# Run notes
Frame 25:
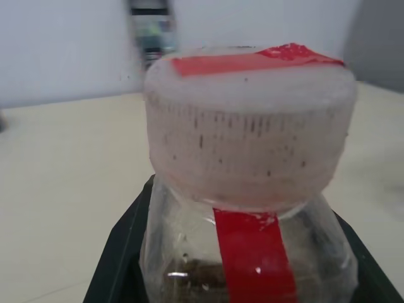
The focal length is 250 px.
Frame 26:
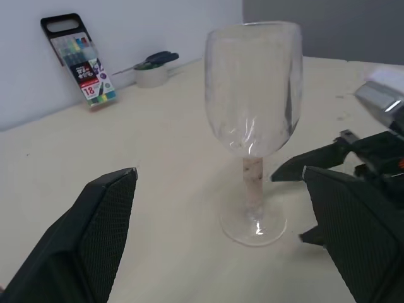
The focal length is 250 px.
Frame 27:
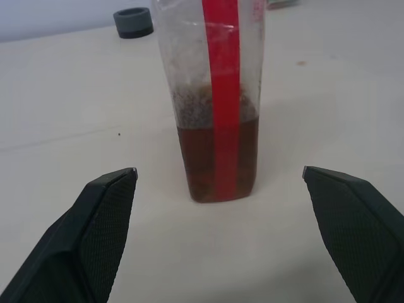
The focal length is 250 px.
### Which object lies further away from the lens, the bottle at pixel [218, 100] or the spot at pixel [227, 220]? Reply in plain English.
Looks like the spot at pixel [227, 220].

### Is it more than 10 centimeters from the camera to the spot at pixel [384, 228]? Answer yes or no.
no

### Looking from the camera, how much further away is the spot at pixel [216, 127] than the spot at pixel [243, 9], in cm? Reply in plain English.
Around 2.6 centimeters deeper.

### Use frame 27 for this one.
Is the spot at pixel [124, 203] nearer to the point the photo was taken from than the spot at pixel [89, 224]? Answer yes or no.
no

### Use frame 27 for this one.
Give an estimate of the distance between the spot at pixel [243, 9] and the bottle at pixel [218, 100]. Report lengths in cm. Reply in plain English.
Close to 4.0 centimeters.

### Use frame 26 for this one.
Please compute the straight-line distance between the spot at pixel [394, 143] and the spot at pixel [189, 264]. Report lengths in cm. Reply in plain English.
Approximately 18.7 centimeters.

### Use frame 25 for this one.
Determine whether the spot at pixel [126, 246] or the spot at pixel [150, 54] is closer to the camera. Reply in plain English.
I'd say the spot at pixel [126, 246].

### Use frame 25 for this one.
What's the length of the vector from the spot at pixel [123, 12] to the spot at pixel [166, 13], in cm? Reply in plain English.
About 8.0 centimeters apart.

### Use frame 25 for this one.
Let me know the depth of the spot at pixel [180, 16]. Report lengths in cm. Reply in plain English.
The depth is 51.5 centimeters.

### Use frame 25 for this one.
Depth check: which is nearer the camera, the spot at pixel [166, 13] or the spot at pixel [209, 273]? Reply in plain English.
Going with the spot at pixel [209, 273].

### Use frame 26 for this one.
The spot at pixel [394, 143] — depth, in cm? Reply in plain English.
Approximately 18.3 centimeters.

